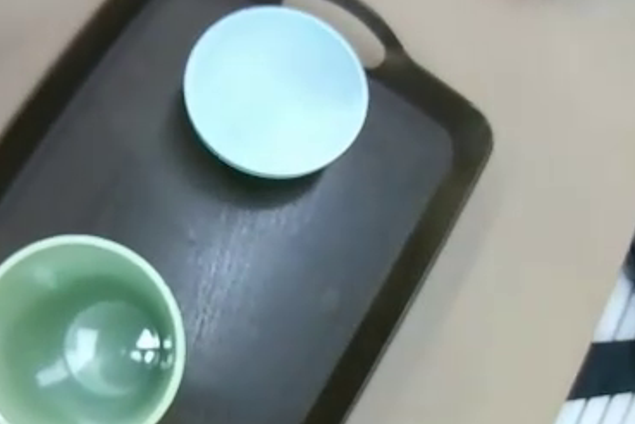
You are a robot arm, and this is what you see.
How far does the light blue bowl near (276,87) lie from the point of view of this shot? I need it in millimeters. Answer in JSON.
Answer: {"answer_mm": 369}
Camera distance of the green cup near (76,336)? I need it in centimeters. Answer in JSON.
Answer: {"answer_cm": 38.7}
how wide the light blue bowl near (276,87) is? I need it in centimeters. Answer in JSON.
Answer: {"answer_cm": 11.4}
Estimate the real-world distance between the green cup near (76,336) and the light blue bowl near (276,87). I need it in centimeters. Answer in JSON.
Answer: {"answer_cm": 20.1}
